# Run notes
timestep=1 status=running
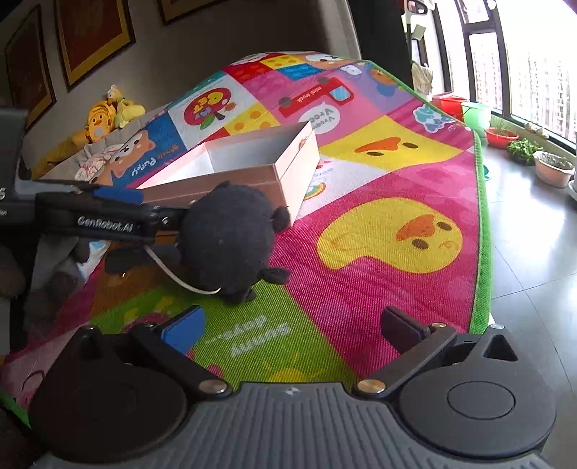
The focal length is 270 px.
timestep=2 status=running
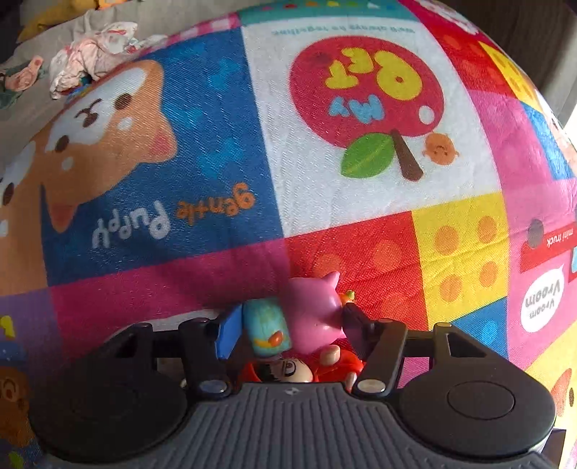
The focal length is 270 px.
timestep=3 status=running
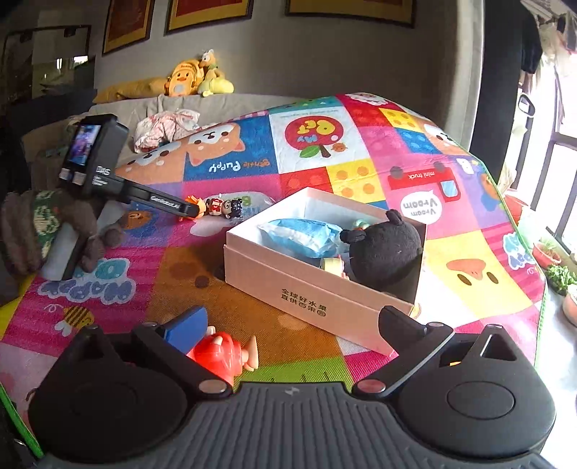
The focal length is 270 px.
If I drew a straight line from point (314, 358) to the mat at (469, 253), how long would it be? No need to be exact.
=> approx. 0.38m
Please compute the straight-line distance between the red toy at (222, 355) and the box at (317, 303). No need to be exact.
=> approx. 0.10m
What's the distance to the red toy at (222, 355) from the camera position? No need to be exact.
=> approx. 0.18m
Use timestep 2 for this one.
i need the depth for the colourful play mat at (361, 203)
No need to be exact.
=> approx. 0.18m
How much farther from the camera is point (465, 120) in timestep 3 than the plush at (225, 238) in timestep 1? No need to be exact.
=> 0.46m
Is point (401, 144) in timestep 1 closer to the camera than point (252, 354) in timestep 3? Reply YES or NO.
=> NO
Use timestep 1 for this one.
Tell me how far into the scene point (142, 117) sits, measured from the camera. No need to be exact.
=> approx. 1.19m
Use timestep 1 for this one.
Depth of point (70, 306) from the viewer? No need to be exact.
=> approx. 0.24m
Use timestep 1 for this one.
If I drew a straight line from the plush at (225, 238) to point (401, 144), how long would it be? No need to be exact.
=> approx. 0.40m
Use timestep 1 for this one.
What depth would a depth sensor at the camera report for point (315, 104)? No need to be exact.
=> approx. 0.52m
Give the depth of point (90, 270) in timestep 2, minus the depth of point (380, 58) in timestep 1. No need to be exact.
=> -0.73m
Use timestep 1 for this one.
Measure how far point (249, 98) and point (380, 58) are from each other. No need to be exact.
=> approx. 0.73m
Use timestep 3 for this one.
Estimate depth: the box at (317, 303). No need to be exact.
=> approx. 0.25m
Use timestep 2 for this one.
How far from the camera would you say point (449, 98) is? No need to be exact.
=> approx. 0.18m
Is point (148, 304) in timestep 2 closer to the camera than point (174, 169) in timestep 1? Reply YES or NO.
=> YES
